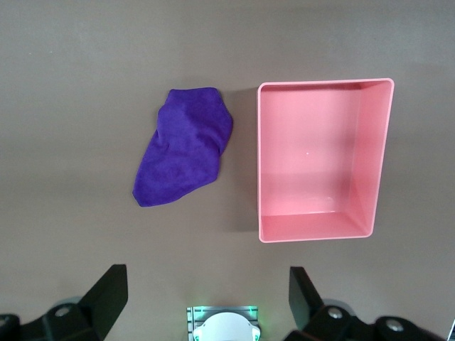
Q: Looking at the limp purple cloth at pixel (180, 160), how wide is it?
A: 15.5 cm
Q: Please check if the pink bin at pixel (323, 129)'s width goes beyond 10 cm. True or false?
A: true
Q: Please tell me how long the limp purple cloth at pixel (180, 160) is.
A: 27.5 cm
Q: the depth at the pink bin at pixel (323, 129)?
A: 60.0 cm
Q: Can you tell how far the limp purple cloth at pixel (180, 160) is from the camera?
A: 61.2 cm
